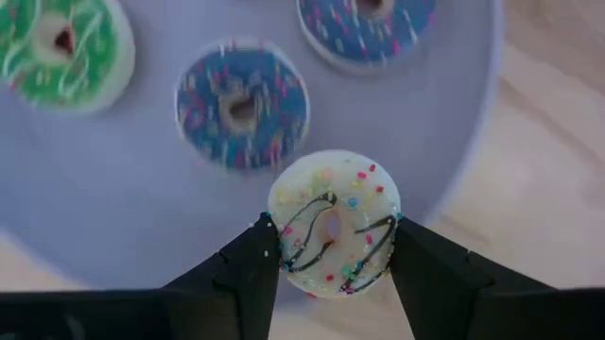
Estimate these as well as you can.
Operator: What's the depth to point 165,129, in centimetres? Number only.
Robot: 12.7
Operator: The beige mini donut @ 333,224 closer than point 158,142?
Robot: Yes.
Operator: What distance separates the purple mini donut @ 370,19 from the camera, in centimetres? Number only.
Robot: 11.0
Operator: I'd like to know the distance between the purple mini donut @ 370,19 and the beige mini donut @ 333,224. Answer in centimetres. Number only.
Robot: 7.4
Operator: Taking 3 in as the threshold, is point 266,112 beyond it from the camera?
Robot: Yes.
